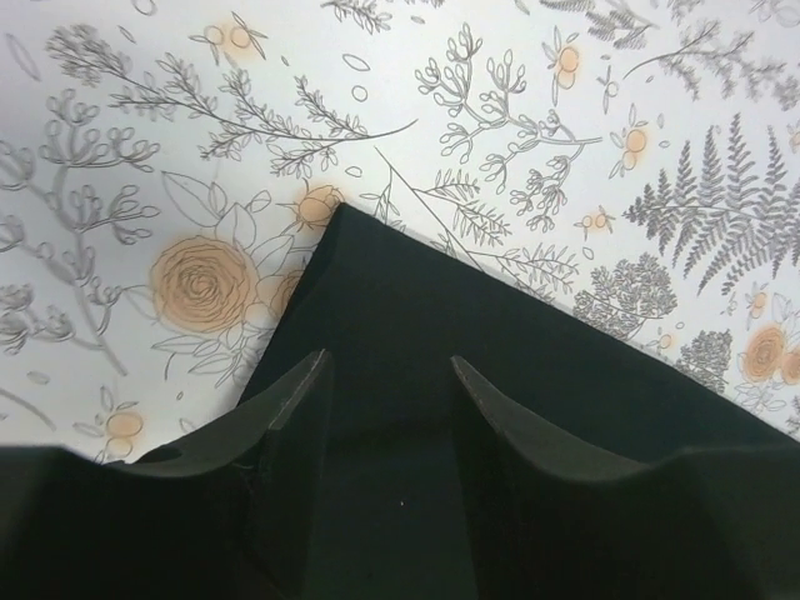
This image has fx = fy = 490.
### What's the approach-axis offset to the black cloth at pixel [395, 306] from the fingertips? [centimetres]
Around 5.6 centimetres to go.

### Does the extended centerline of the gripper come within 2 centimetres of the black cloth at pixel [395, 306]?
no

